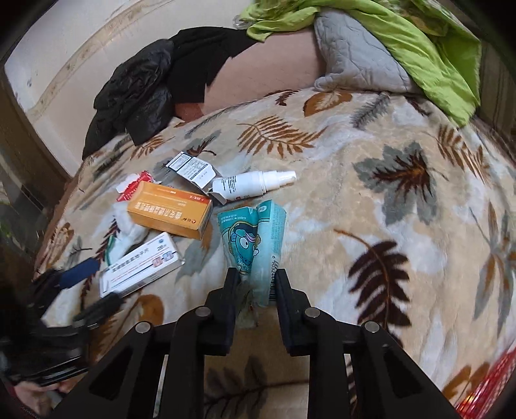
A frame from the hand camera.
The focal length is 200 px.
If the crumpled teal packet at (255,232) and the white spray bottle at (252,184) were lined up directly in front of the lens without changing how far each is from it, which would stay fully visible, the crumpled teal packet at (255,232) or the white spray bottle at (252,184)? the crumpled teal packet
When rendering a z-buffer whose values increase with distance from the camera, which has the smaller value, the crumpled teal packet at (255,232) or the white spray bottle at (252,184)? the crumpled teal packet
